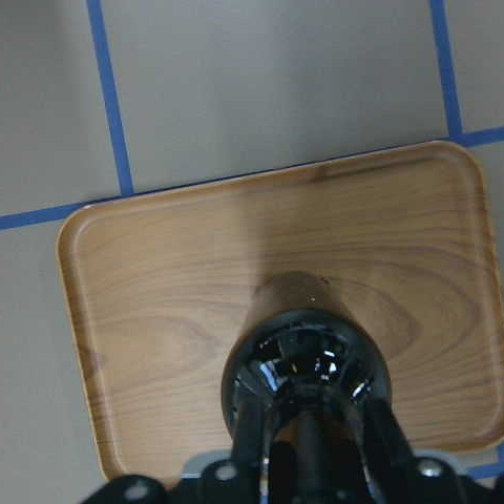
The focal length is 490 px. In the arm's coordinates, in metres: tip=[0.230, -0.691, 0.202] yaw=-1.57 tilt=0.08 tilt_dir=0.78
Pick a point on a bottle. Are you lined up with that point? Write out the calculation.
Bottle: at (305, 368)
Where the gripper would land: (308, 317)
Gap right in the picture ≈ -0.002 m
Gap up in the picture ≈ 0.016 m (measured parallel to the ground, though from here the point appears below the landing spot)
Picture right, in the arm's axes = (cos(yaw), sin(yaw)) = (cos(-1.57), sin(-1.57)) = (0.001, -1.000)
Picture up, in the arm's axes = (-sin(yaw), cos(yaw)) = (1.000, 0.001)
Move = gap right × picture right + gap up × picture up = -0.002 × (0.001, -1.000) + 0.016 × (1.000, 0.001) = (0.016, 0.002) m
Goal = tip + move = (0.230, -0.691) + (0.016, 0.002) = (0.246, -0.689) m
Length of the move = √(0.016² + 0.002²) = 0.016 m
Lined up (within 0.02 m)? 0.016 < 0.02, so yes
